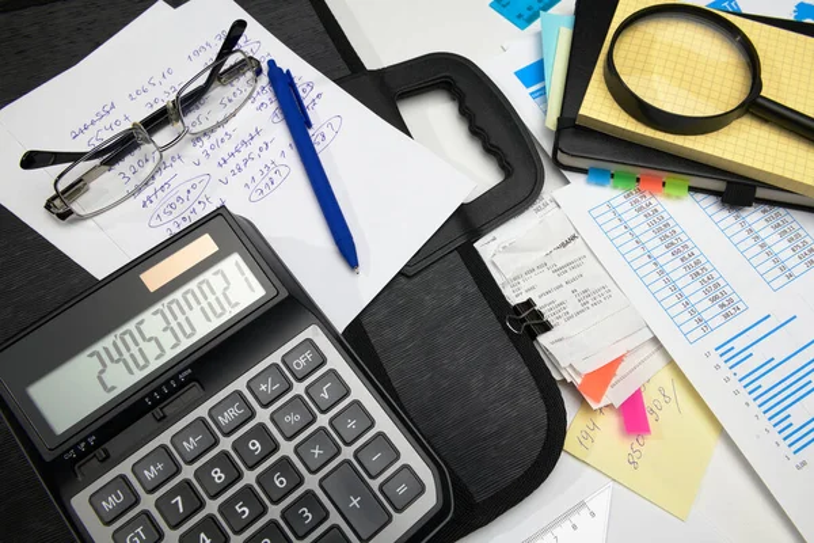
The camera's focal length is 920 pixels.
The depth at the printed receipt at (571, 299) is 53.2 cm.
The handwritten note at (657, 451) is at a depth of 51.1 cm.
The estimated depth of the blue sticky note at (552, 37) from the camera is 58.5 cm.
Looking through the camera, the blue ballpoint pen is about 53.8 cm away.
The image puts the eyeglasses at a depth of 54.7 cm.
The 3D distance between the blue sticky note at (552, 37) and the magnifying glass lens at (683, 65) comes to 8.3 cm.
